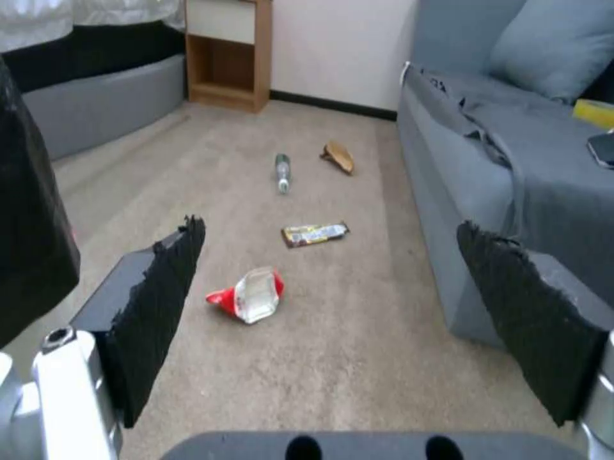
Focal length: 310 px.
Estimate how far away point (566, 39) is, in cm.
107.3
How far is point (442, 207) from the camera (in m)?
0.786
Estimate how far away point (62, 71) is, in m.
1.040
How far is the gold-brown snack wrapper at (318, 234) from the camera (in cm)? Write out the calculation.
True size ~ 20.2 cm
Endpoints: (282, 237), (349, 232)
Size in the image = sqrt((349 - 282)**2 + (237 - 232)**2) = 67 px
Distance from the camera = focal length * true size / size in the image = 310 * 20.2 / 67 = 93.5 cm
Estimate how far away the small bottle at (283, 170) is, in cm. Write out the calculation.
True size ~ 14.0 cm
Endpoints: (283, 153), (283, 193)
Size in the image = 193 - 153 = 40 px
Distance from the camera = focal length * true size / size in the image = 310 * 14.0 / 40 = 108.5 cm
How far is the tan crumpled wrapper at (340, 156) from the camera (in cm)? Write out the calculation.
True size ~ 14.9 cm
Endpoints: (324, 146), (354, 166)
Size in the image = sqrt((354 - 324)**2 + (166 - 146)**2) = 36 px
Distance from the camera = focal length * true size / size in the image = 310 * 14.9 / 36 = 128.3 cm
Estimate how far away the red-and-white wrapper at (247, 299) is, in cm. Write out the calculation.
True size ~ 12.9 cm
Endpoints: (226, 312), (282, 280)
Size in the image = sqrt((282 - 226)**2 + (312 - 280)**2) = 64 px
Distance from the camera = focal length * true size / size in the image = 310 * 12.9 / 64 = 62.5 cm
